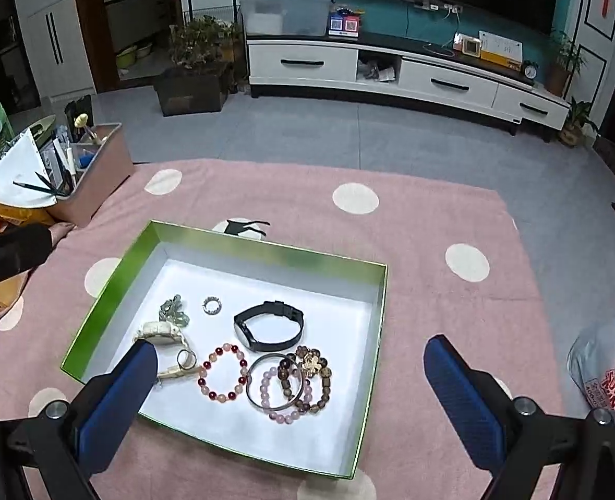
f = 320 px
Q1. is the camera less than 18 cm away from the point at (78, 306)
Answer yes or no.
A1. no

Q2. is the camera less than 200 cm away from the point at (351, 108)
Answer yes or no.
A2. yes

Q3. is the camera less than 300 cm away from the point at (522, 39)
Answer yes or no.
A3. yes

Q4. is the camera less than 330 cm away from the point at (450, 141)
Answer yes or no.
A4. yes

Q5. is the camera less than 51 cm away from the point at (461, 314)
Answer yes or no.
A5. yes

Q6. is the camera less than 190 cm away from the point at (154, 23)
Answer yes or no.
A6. no

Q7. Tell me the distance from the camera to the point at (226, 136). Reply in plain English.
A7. About 145 cm.

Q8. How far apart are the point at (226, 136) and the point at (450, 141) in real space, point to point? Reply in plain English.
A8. Around 115 cm, point to point.

